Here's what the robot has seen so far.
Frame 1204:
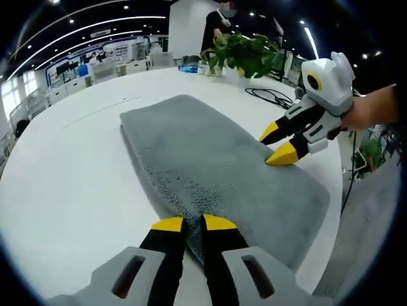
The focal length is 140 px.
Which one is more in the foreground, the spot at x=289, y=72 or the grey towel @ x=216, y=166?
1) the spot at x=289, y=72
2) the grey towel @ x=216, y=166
2
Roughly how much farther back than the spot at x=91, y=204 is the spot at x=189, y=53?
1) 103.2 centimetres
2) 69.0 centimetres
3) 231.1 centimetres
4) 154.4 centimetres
3
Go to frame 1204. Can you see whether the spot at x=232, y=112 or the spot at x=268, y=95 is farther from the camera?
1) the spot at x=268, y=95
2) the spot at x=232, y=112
1
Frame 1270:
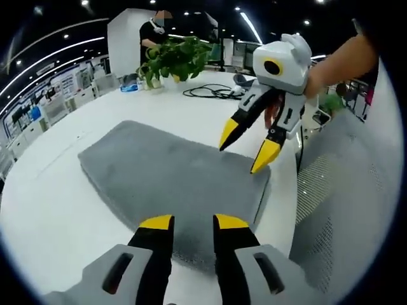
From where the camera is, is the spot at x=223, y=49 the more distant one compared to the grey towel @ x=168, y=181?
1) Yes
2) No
1
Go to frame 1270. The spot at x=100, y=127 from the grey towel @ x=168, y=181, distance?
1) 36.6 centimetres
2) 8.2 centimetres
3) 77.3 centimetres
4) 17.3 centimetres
1
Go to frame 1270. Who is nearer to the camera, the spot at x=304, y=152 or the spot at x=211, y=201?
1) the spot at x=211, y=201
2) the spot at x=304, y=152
1
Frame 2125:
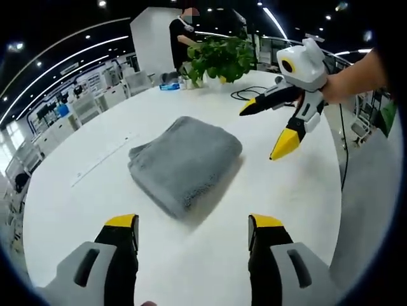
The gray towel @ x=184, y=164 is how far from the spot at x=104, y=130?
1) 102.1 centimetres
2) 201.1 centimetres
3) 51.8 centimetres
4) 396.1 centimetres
3
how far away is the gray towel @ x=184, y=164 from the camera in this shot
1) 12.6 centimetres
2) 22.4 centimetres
2
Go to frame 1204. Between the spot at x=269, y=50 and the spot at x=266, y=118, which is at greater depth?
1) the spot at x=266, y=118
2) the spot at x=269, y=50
2
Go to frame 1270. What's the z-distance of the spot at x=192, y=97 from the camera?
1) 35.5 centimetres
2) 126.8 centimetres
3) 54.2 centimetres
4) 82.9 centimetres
3
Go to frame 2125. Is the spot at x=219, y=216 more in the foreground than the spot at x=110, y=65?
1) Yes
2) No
1
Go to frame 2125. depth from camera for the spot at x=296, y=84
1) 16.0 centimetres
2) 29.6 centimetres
1
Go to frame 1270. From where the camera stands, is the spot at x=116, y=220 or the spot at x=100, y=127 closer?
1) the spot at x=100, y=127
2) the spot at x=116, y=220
2
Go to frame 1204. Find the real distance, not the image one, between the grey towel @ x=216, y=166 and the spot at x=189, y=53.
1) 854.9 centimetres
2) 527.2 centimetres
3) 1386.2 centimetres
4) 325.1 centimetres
4
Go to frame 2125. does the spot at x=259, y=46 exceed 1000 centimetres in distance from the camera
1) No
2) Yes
1
